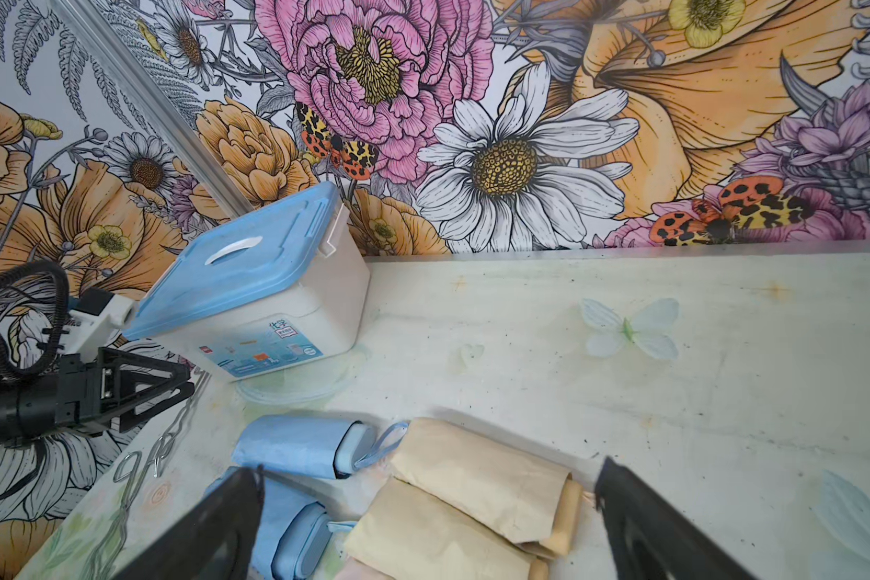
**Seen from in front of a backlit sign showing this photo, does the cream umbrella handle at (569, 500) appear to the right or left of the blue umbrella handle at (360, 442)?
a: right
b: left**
a

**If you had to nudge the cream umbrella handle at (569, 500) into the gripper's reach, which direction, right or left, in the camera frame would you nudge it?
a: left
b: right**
a

